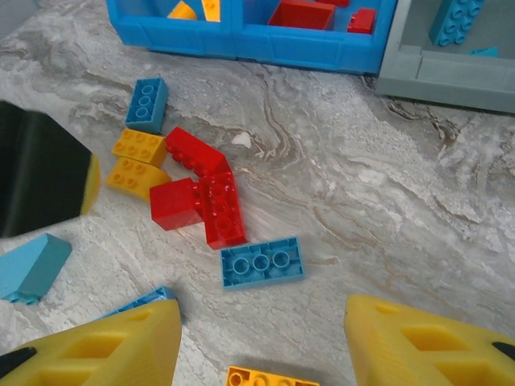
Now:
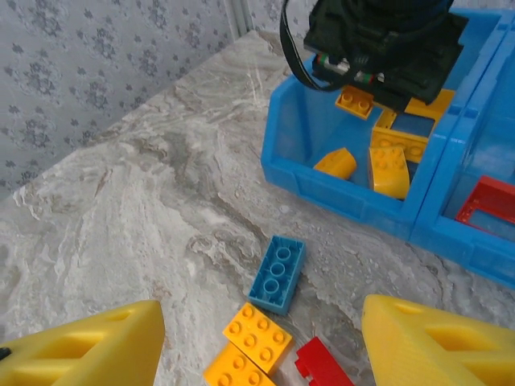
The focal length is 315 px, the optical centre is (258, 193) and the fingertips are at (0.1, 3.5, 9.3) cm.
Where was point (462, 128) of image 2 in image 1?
out of view
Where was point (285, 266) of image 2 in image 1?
[151, 98]
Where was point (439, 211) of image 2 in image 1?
[244, 18]
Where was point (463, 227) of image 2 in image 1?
[264, 27]
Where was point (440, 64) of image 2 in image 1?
out of view
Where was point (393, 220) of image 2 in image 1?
[219, 38]
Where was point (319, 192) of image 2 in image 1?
[164, 36]
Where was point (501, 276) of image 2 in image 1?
[293, 57]
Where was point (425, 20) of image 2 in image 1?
out of view
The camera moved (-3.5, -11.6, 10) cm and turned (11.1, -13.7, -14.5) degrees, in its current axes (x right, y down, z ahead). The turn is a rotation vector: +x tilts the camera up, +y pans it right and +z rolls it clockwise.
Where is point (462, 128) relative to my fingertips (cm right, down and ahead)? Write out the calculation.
Same point in image 1: out of view, so can't triangulate
Depth ≈ 21.5 cm
Right of the camera ≈ 14.1 cm
Down from the camera ≈ -4.5 cm
From the fingertips = (right, down, depth) - fingertips = (14.1, -4.5, 21.5) - (0.1, 3.5, 9.3) = (14.0, -8.0, 12.2) cm
Is that point where the fingertips would close? no
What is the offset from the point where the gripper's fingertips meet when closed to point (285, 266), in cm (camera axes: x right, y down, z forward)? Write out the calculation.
Same point in image 1: (151, 98)
Lens distortion: small
Corrected for the turn = (151, 98) rotated by (-11.1, 13.7, 14.5) degrees = (249, 151)
Disparity in y = 151 - 266 = -115 px
Pixels from centre = 151 - 193 = -42 px
Depth = (focal length * move down - pixels from centre * move ahead) / disparity = (315 * (-11.6) - (-42) * 10) / (-115) = (-3654 - (-420)) / (-115) = -3234 / (-115) = 28.1 cm
Right of the camera = (x - centre x) * depth / focal length = (285 - 258) * 28.1 / 315 = 2.4 cm
Down from the camera = (y - centre y) * depth / focal length = (266 - 193) * 28.1 / 315 = 6.5 cm
From the fingertips = (right, down, depth) - fingertips = (2.4, 6.5, 28.1) - (0.1, 3.5, 9.3) = (2.3, 3.0, 18.8) cm
Is that point where the fingertips would close? no
